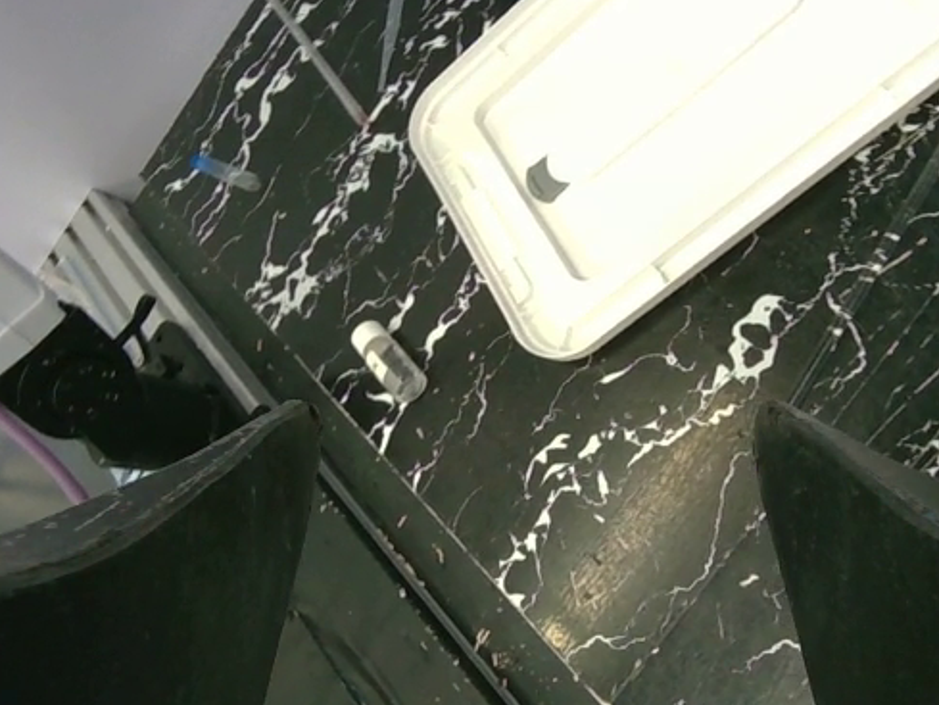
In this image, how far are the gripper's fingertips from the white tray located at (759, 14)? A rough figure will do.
My estimate: 33 cm.
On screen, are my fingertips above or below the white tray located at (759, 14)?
In the picture, the fingertips are below the white tray located at (759, 14).
